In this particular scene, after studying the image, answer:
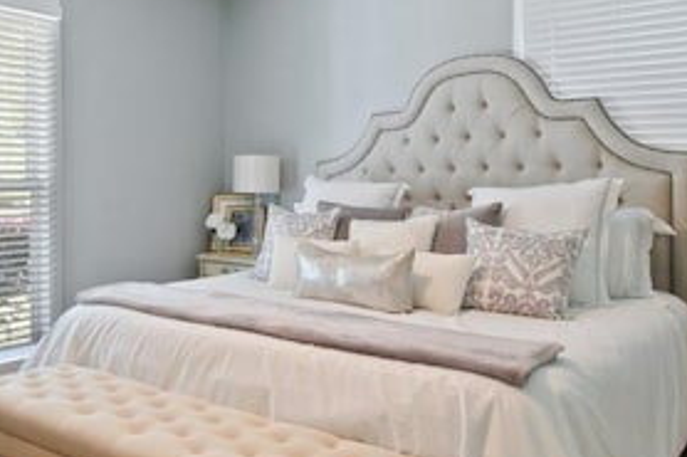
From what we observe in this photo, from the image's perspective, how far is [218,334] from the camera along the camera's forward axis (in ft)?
8.16

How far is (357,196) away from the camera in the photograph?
4.09 meters

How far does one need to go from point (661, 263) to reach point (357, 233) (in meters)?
1.38

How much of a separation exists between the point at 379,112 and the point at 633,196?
1.44 metres

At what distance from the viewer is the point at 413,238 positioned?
336cm

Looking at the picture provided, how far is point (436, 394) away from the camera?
205 cm

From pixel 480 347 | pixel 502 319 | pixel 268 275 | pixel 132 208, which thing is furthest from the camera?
pixel 132 208

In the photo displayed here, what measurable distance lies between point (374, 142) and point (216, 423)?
2.55 metres

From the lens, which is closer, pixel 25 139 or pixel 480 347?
pixel 480 347

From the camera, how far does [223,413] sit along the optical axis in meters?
2.25

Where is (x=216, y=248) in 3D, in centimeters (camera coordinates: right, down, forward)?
(-88, 13, 498)

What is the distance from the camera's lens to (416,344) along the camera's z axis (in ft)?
7.31

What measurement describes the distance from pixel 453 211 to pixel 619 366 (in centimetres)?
147

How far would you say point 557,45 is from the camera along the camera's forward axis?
4011 millimetres

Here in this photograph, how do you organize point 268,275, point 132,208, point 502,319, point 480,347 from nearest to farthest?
point 480,347 < point 502,319 < point 268,275 < point 132,208

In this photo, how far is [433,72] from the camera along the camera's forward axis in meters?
4.23

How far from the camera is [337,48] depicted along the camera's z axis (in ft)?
15.3

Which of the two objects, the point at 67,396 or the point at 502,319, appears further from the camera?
the point at 502,319

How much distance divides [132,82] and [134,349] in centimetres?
234

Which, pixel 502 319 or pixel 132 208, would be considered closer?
pixel 502 319

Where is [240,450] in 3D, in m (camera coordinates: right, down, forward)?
(-0.28, 0.58, 1.97)

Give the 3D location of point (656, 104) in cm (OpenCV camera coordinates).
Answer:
(141, -59, 381)

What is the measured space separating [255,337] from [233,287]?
37.7 inches
